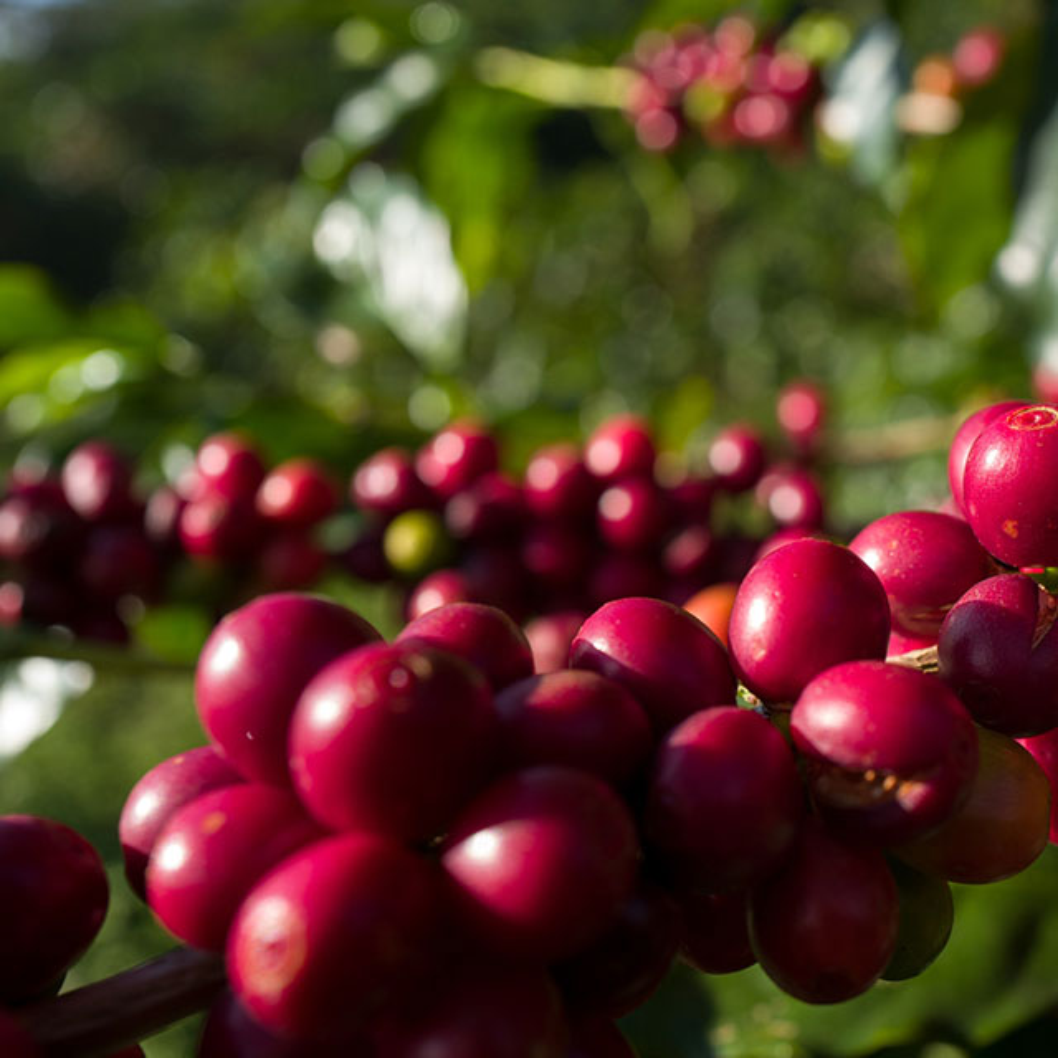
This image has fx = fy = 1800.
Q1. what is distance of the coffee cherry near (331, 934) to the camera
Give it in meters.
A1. About 0.125 m

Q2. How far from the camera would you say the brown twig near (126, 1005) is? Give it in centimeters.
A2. About 13.0 cm

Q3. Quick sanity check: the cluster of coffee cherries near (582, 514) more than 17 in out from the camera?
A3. No

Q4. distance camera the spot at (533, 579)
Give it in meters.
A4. About 0.289 m

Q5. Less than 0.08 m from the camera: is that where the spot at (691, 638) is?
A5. No

